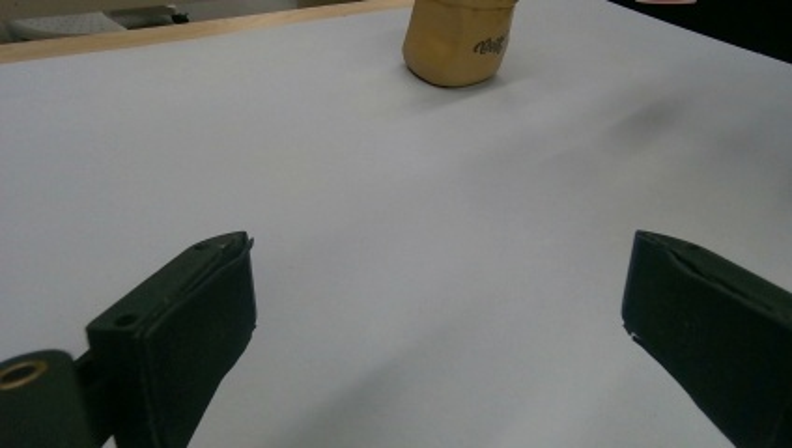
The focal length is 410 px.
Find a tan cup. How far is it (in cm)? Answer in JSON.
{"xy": [458, 32], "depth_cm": 29.3}
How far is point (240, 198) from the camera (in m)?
0.209
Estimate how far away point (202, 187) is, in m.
0.212
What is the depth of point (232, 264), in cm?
7.9
